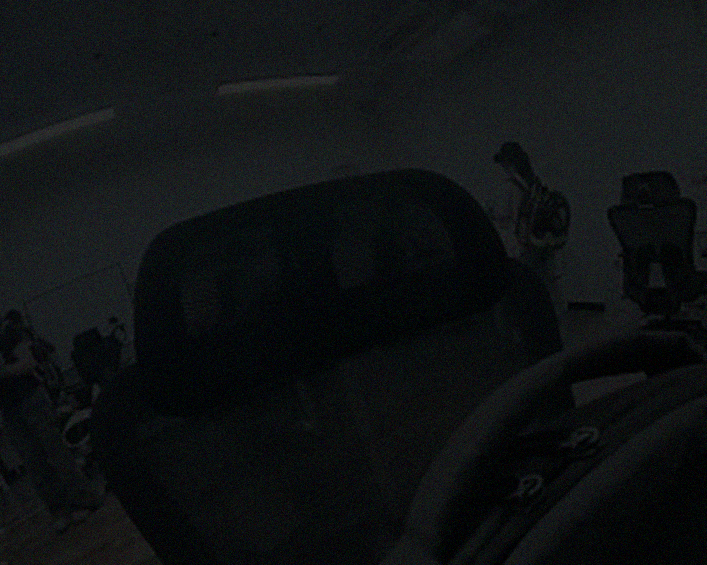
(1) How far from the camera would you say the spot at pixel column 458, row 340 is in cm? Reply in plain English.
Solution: Roughly 43 cm.
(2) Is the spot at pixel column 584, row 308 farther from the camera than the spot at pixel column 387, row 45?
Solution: No
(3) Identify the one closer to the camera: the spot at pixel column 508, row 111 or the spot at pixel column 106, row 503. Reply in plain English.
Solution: The spot at pixel column 106, row 503.
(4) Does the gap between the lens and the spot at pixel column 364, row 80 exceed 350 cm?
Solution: Yes
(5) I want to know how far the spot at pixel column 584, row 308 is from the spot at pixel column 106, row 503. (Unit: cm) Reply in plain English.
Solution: About 414 cm.
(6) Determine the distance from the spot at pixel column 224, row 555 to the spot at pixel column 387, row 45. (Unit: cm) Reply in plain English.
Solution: roughly 461 cm
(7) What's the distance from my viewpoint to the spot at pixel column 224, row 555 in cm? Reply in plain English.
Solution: It's about 33 cm away.
